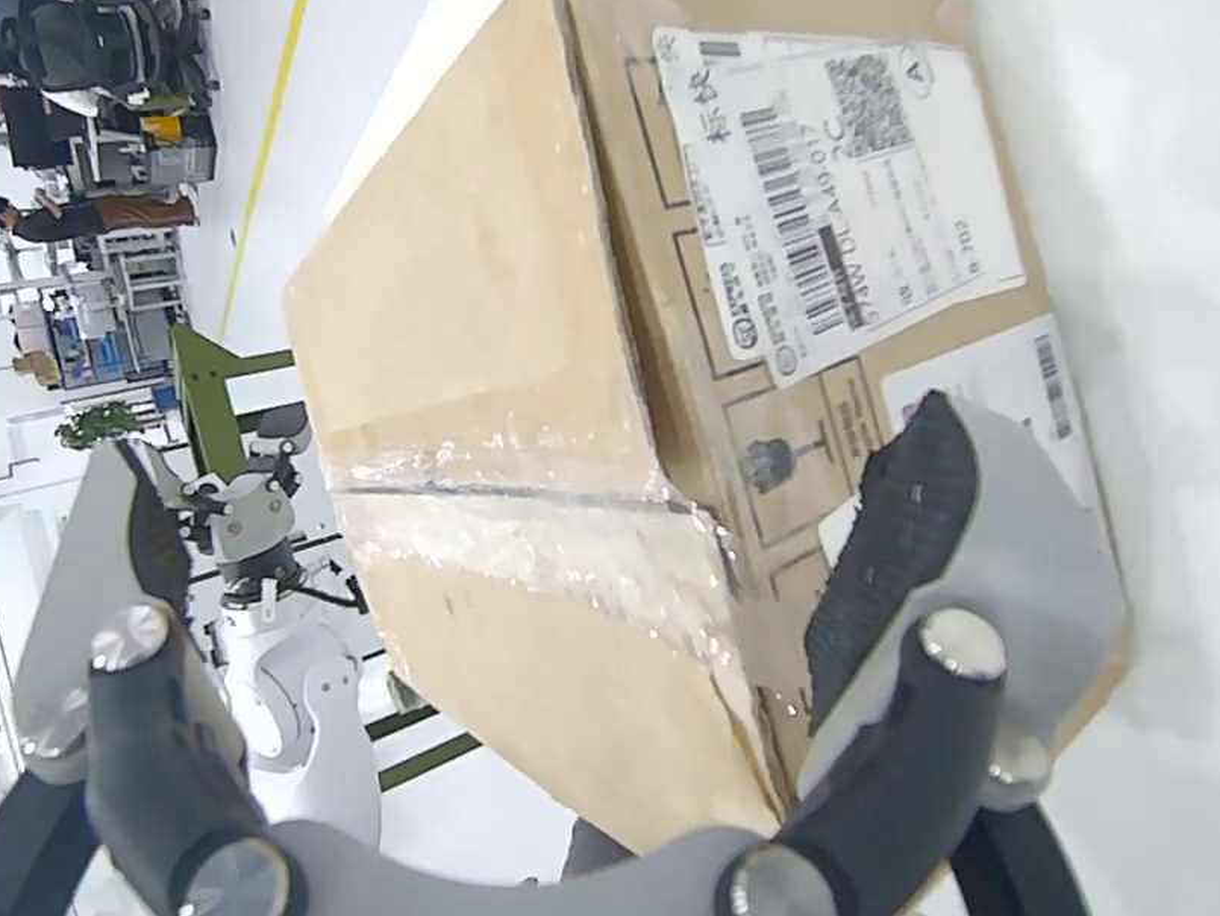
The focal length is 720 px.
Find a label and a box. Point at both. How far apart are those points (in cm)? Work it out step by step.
Label: pixel (849, 207), depth ≈ 17.6 cm
Box: pixel (614, 329), depth ≈ 15.3 cm
Offset across the image ≈ 6.9 cm
Depth offset = 17.6 - 15.3 = 2.3 cm
Total distance = √(offset across the image² + depth offset²) = √(6.9² + 2.3²) = 7.3 cm
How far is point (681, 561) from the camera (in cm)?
16.0
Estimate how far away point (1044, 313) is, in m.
0.218
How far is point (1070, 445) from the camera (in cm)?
21.8
